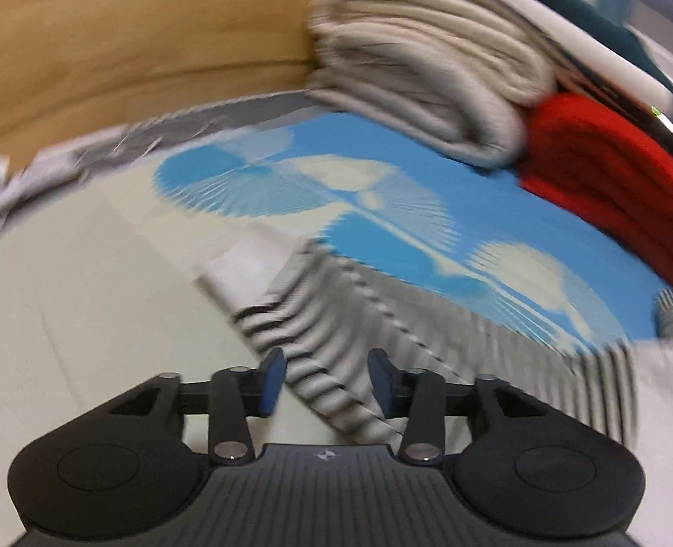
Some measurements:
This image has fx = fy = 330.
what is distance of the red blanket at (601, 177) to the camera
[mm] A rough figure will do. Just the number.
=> 452
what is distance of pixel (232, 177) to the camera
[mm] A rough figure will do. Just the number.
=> 399
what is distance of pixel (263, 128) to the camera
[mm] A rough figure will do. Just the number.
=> 544
